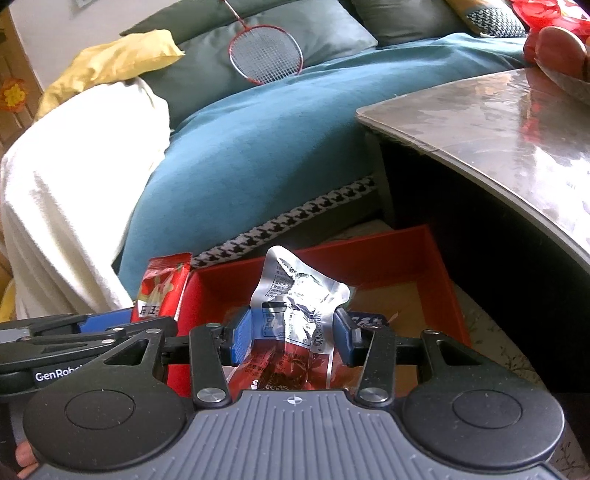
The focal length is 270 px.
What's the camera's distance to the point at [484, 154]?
16.2 centimeters, roughly.
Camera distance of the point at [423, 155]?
Close to 20.1 centimeters.
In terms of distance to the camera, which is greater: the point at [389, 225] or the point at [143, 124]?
It would be the point at [143, 124].
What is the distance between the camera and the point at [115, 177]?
The camera is 34.4 centimeters from the point at [115, 177].
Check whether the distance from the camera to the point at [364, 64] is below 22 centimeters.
No.
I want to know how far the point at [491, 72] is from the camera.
31.2 centimeters.
